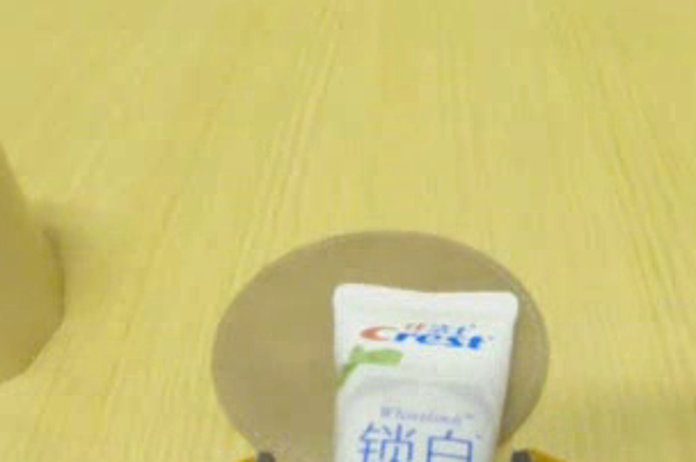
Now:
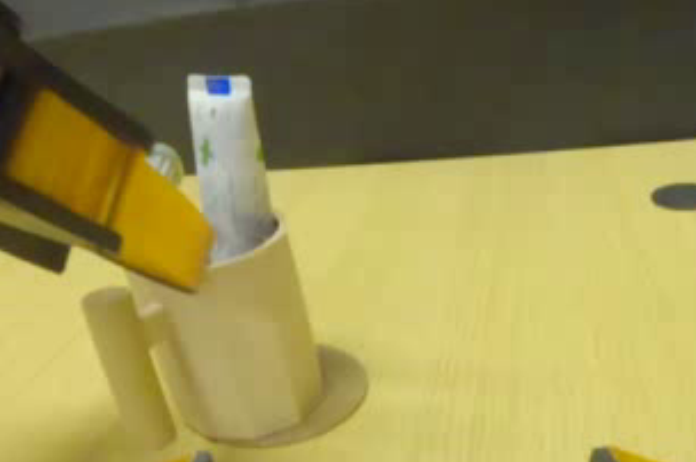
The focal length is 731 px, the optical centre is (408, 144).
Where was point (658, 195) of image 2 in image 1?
out of view
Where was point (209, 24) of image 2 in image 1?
out of view
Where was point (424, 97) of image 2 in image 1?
out of view
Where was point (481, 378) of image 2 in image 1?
out of view
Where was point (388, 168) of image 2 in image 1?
out of view
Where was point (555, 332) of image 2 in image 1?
out of view
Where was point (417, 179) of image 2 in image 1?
out of view
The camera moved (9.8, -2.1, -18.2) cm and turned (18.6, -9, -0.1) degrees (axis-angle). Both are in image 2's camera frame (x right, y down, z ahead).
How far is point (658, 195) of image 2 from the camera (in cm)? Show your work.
In image 1: out of view, so can't triangulate
Estimated depth ≈ 54.6 cm
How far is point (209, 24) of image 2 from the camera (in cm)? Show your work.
In image 1: out of view, so can't triangulate
Estimated depth ≈ 69.2 cm
